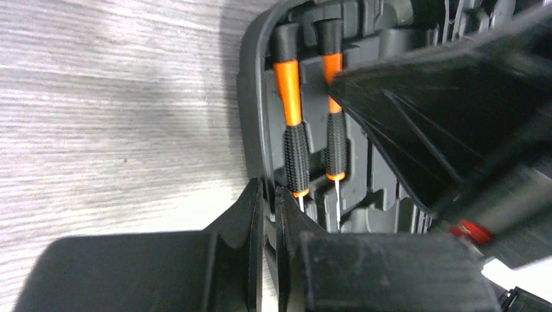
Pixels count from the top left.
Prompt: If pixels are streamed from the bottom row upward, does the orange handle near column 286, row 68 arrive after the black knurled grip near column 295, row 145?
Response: yes

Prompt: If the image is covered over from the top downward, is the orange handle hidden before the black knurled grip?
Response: yes

